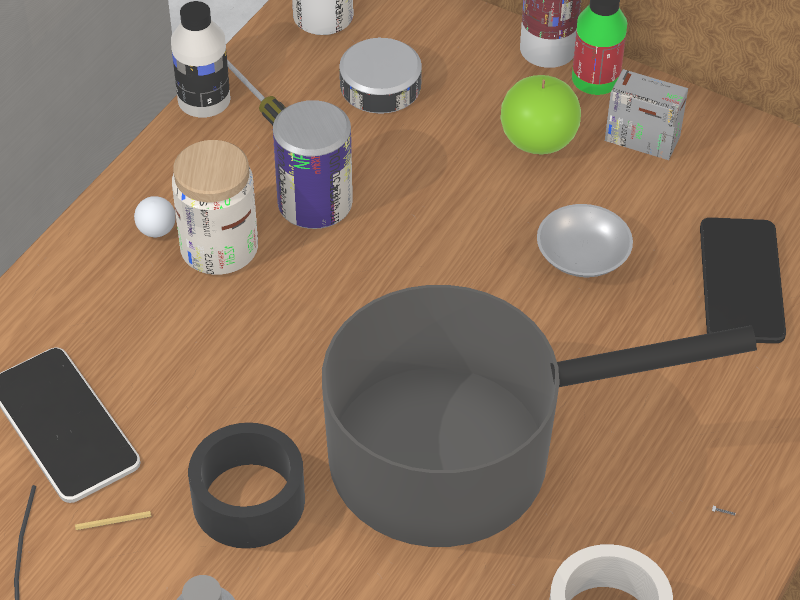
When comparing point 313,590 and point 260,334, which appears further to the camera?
point 260,334

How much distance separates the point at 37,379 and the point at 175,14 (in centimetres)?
171.6

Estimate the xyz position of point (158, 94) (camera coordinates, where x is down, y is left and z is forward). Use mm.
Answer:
(-269, 317, 2462)

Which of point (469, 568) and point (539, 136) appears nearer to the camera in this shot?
point (469, 568)

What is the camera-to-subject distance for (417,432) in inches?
66.01

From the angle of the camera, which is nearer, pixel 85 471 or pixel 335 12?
pixel 85 471

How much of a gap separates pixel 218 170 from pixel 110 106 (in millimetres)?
681

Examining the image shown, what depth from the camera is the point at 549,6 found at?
192.2 centimetres

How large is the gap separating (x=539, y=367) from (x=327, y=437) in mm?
194

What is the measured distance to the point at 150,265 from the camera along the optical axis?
5.927 feet

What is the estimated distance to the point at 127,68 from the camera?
2.37 meters

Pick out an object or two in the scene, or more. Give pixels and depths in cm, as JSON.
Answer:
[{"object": "bottle", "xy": [599, 47], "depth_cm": 191.0}, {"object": "phone", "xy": [742, 277], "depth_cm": 179.0}]

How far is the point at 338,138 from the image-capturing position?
176.3cm

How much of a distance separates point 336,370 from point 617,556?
0.29m

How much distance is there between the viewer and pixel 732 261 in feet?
5.92

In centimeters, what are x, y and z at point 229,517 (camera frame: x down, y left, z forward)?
(18.2, 14.2, 156.8)

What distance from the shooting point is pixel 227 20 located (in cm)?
331.2

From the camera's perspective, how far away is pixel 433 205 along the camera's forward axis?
185.9 centimetres
